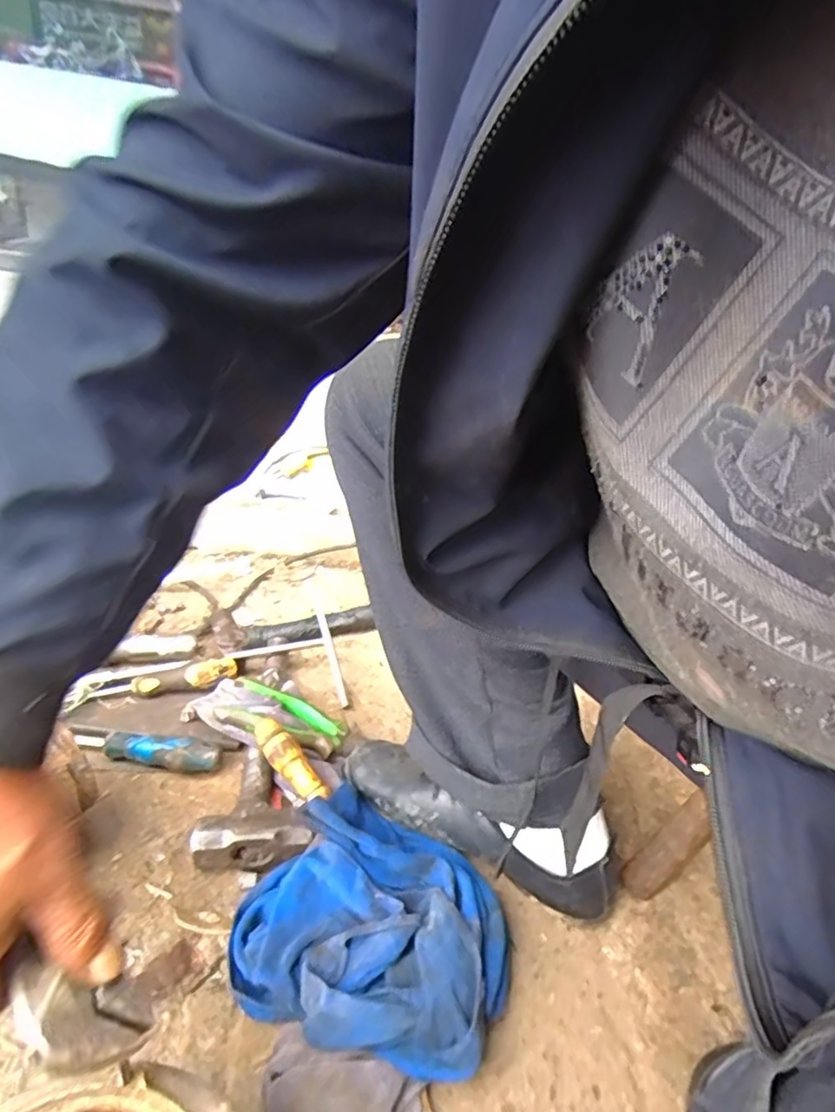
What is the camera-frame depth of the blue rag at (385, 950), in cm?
50.3
